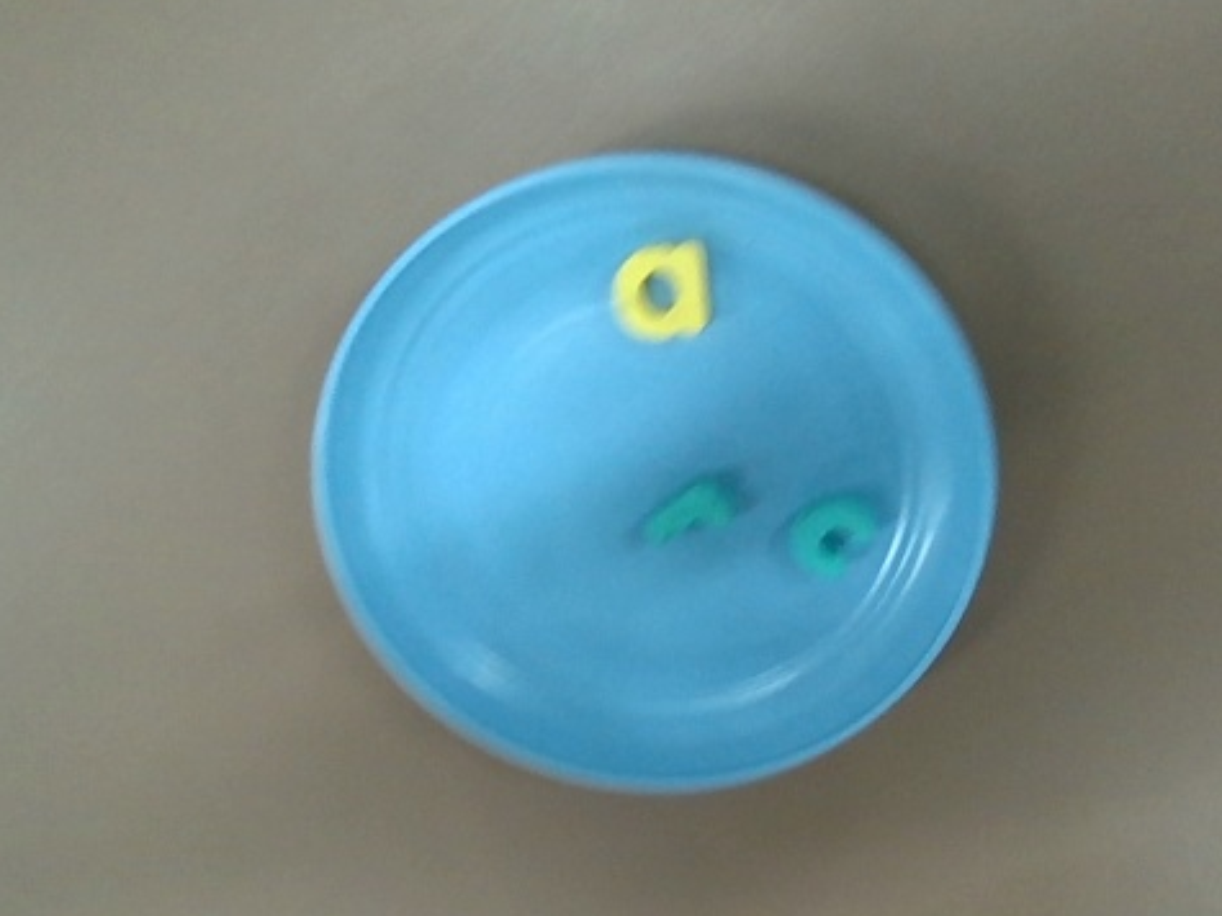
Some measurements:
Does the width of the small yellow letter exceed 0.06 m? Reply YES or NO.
NO
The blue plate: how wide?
I'd say 0.193 m.
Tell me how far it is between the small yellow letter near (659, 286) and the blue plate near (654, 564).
0.086 m
